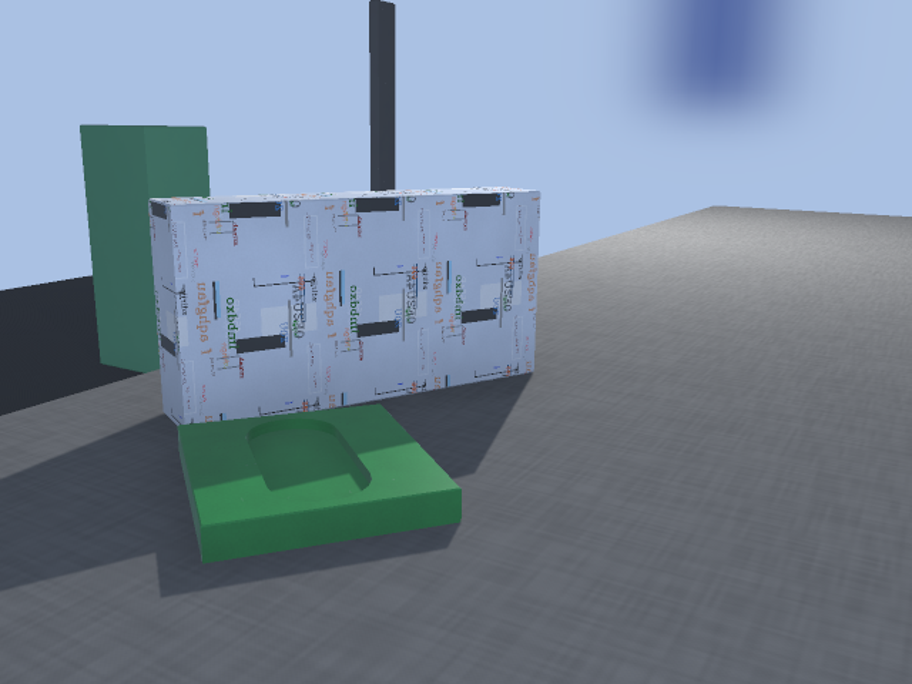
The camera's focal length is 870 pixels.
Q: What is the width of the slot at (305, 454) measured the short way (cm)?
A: 3.6cm
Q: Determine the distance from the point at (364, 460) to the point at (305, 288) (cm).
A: 10.6cm
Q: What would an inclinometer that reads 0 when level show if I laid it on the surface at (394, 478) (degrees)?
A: 0°
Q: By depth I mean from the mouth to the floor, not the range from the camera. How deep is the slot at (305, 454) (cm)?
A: 0.5cm
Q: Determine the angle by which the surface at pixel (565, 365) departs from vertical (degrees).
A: 90°
